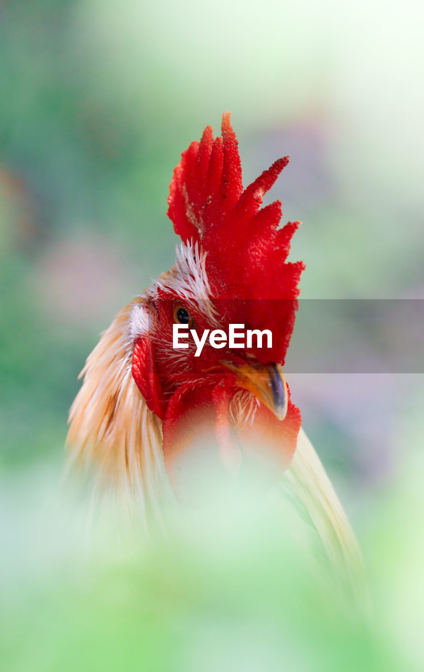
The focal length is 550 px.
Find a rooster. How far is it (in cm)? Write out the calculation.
Position in the image: (218, 384)
Opposite edges: (198, 499), (225, 115)
Span in pixels = sqrt((225 - 198)^2 + (499 - 115)^2) = 385 px
Physical span: about 14.5 cm
Depth = focal length * physical span / span in pixels = 550 * 14.5 / 385 = 20.7 cm
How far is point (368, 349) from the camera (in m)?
0.248
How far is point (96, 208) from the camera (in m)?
0.231
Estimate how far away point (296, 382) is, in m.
0.242
